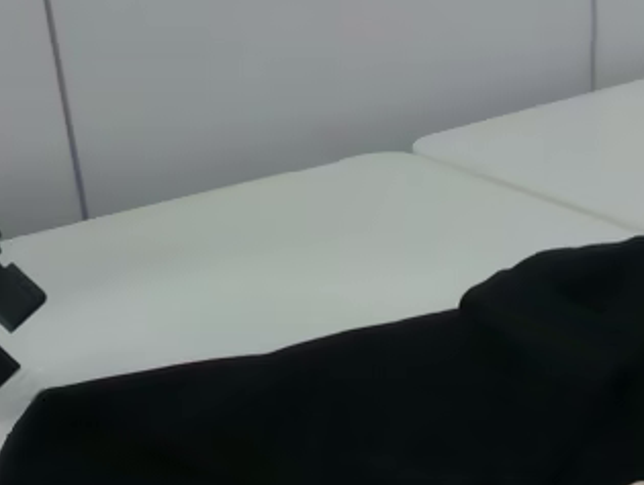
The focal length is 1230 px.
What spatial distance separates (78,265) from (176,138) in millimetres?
183

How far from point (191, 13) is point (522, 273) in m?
0.351

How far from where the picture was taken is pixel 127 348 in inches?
22.37

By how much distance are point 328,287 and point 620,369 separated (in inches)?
6.59

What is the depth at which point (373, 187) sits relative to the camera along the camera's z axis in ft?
2.506

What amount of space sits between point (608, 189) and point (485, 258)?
0.119 m

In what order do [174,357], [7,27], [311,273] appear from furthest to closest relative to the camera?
[7,27]
[311,273]
[174,357]

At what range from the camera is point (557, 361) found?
504 millimetres

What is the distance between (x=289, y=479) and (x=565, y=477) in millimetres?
94

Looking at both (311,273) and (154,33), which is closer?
(311,273)

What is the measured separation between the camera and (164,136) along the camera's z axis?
840 mm

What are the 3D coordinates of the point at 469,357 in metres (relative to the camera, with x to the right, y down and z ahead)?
(0.060, 0.047, 0.510)

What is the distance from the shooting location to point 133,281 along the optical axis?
2.146 ft

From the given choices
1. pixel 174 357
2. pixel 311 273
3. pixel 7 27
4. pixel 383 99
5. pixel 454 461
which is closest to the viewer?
pixel 454 461

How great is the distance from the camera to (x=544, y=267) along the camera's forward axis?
1.890 ft

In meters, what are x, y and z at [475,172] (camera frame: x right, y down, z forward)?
(0.093, -0.042, 0.769)

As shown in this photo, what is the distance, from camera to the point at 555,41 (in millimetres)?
937

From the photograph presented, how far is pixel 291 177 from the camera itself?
807 mm

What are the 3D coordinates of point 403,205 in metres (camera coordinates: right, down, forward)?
(0.047, -0.021, 0.727)

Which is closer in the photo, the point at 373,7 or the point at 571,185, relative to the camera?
the point at 571,185

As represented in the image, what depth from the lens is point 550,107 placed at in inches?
35.40

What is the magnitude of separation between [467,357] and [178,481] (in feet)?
0.446
